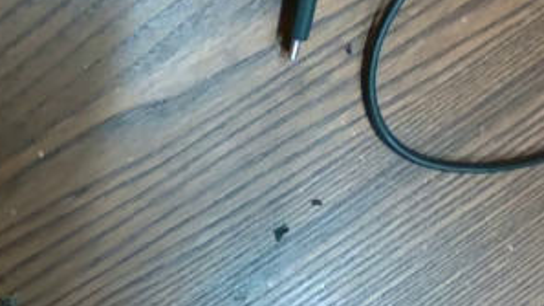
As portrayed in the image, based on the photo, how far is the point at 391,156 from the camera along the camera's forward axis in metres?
0.210

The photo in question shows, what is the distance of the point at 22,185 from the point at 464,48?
0.153m

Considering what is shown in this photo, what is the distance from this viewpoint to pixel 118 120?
17.9 cm

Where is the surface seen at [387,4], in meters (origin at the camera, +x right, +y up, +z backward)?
(0.038, 0.049, -0.196)

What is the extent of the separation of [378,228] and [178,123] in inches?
3.23

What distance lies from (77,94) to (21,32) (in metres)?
0.023

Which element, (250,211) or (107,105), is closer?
(107,105)

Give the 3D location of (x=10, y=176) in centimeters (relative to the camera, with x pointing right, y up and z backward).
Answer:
(-7.8, -0.7, -17.3)

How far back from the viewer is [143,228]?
0.190 metres

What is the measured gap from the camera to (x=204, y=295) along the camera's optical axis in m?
0.201

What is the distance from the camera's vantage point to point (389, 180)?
0.697 feet

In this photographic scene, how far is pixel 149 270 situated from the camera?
194 millimetres

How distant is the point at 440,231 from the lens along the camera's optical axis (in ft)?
0.737

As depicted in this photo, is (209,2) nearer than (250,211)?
Yes

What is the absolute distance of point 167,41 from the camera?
178mm

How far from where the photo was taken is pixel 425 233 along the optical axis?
22.3 cm

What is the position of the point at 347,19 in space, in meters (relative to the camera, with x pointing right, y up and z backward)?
(0.024, 0.044, -0.193)

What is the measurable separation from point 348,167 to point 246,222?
0.040 metres

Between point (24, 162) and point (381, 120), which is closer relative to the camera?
point (24, 162)

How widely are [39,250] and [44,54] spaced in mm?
60

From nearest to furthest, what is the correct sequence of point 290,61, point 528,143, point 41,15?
point 41,15
point 290,61
point 528,143

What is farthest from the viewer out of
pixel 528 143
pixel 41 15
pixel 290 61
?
pixel 528 143

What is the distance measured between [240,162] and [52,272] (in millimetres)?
68
